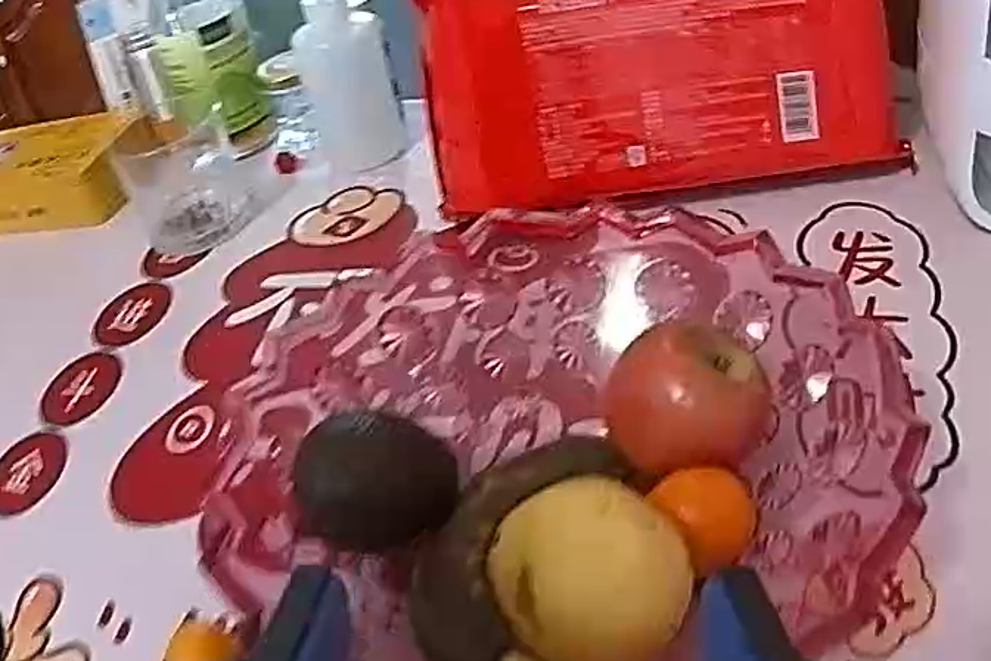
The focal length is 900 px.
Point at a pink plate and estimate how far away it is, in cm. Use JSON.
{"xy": [490, 332], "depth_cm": 43.2}
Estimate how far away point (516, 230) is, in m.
0.43
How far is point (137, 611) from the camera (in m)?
0.37
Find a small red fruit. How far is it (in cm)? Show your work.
Pixel: (686, 399)
Opposite edges: (604, 405), (768, 387)
Apparent size = √((768 − 604)² + (405 − 387)²) = 165 px
Actual size ≈ 6.6 cm
Depth = focal length × actual size ÷ apparent size = 900 × 6.6 ÷ 165 = 36.0 cm
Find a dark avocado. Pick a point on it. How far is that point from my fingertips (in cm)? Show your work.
Where the fingertips would meet: pixel (530, 601), depth ≈ 12.9 cm
Dark avocado: pixel (375, 480), depth ≈ 32.3 cm
Ahead = object depth − fingertip depth = 32.3 − 12.9 = 19.4 cm
Right of the fingertips ≈ -5.5 cm
Down from the fingertips ≈ 1.0 cm
Straight-line distance = √(ahead² + right² + down²) = √(19.4² + (-5.5)² + 1.0²) = 20.2 cm
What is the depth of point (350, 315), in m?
0.41
